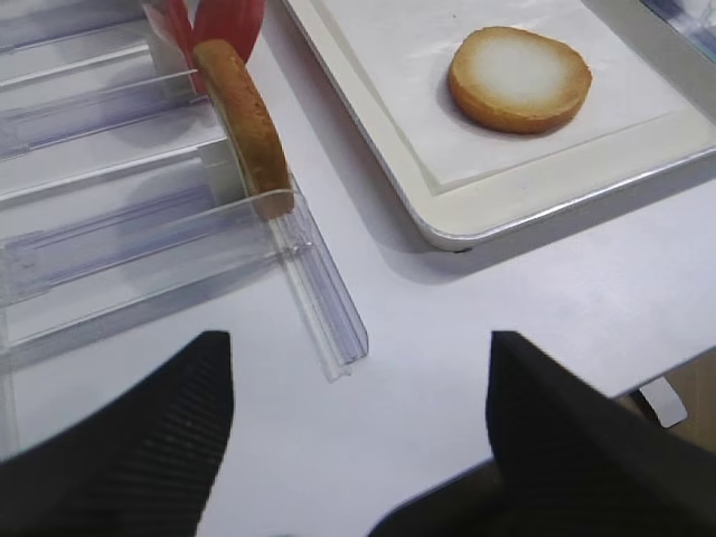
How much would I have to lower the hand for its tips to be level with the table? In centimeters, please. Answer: roughly 15.9 cm
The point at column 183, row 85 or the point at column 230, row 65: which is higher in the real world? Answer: the point at column 230, row 65
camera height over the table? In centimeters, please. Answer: roughly 27.5 cm
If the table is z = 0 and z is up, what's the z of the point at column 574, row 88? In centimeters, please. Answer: roughly 2.0 cm
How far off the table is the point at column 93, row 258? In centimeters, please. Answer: roughly 0.0 cm
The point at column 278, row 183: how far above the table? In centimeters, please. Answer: roughly 5.7 cm
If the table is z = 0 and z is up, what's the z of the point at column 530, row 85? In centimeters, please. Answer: roughly 1.8 cm
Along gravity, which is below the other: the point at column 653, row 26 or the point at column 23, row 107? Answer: the point at column 23, row 107
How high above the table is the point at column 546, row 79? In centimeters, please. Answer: roughly 1.8 cm
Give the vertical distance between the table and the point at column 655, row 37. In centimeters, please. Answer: roughly 1.8 cm
